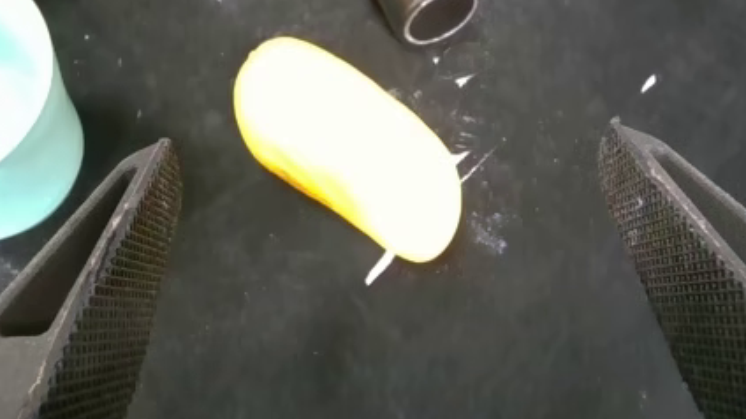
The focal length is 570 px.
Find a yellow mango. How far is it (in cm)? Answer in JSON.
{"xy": [343, 143], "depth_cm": 23.7}
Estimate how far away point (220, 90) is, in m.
0.277
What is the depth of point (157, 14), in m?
0.280
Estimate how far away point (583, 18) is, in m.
0.353
